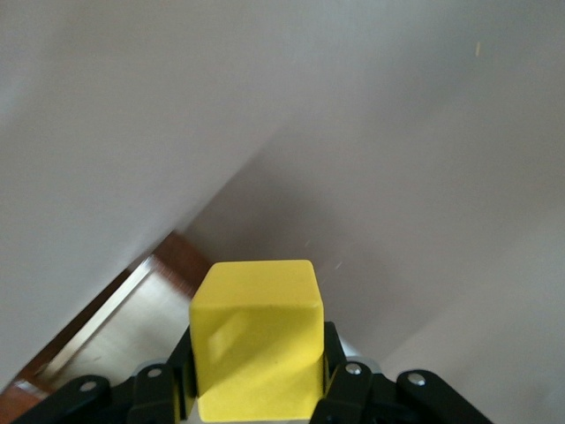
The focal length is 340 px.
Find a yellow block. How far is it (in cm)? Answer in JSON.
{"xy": [256, 311], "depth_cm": 12.2}
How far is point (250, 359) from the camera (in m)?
0.126
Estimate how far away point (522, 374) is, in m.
0.524
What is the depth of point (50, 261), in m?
0.467
